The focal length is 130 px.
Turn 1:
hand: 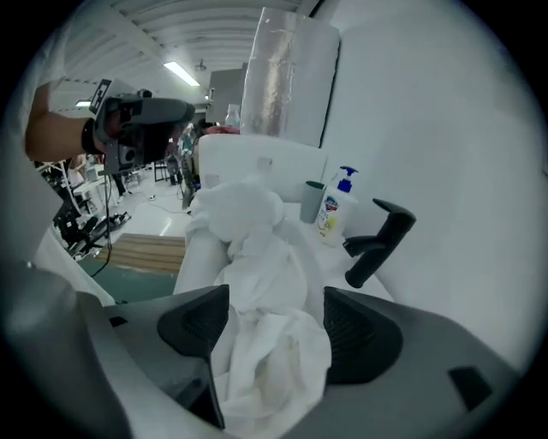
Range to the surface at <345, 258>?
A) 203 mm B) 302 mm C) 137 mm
B) 302 mm
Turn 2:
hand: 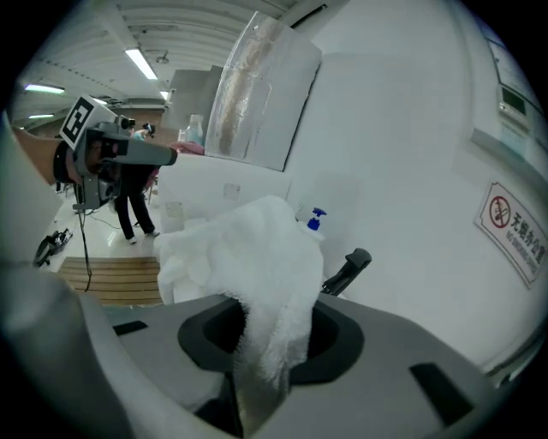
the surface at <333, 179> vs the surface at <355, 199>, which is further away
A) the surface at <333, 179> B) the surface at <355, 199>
A) the surface at <333, 179>
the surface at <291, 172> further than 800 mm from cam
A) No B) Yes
A) No
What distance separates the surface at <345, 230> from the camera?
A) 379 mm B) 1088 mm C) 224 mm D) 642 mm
A) 379 mm
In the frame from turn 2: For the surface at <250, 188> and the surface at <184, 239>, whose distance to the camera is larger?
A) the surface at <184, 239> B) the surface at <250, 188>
B) the surface at <250, 188>
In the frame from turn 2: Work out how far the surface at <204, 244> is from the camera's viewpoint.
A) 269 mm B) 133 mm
A) 269 mm
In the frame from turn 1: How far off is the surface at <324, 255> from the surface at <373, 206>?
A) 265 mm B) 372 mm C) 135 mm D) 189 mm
D) 189 mm
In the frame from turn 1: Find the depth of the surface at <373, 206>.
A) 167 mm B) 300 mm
B) 300 mm
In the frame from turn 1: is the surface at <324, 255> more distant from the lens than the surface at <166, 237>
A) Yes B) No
B) No
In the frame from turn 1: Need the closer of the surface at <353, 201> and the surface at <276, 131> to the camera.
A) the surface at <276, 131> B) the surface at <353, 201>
B) the surface at <353, 201>
